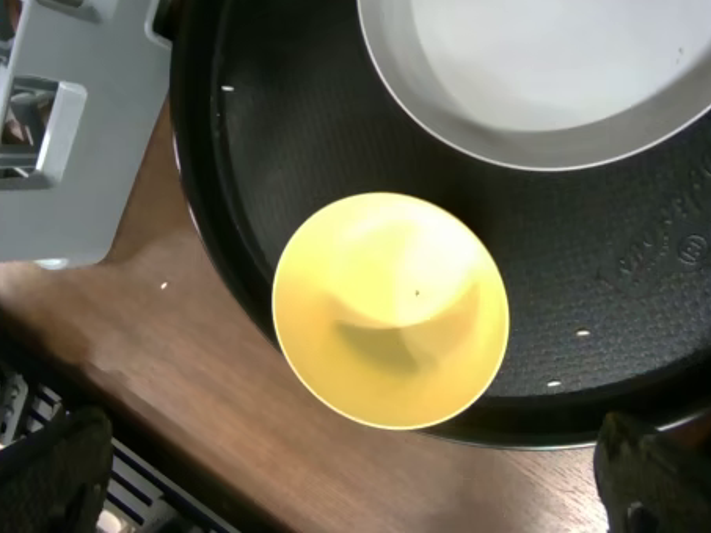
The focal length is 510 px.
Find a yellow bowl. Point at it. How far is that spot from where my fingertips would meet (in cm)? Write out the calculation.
Where the fingertips would meet: pixel (349, 436), depth ≈ 9.5 cm
Yellow bowl: pixel (388, 295), depth ≈ 29.5 cm
Forward = object depth - fingertip depth = 29.5 - 9.5 = 20.0 cm
Right of the fingertips ≈ 2.2 cm
Down from the fingertips ≈ -0.8 cm
Distance = √(forward² + right² + down²) = √(20.0² + 2.2² + (-0.8)²) = 20.1 cm
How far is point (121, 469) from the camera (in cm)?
37.2
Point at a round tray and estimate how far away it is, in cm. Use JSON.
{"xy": [663, 253], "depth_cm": 25.1}
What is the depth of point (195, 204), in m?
0.31
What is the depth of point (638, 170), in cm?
24.8
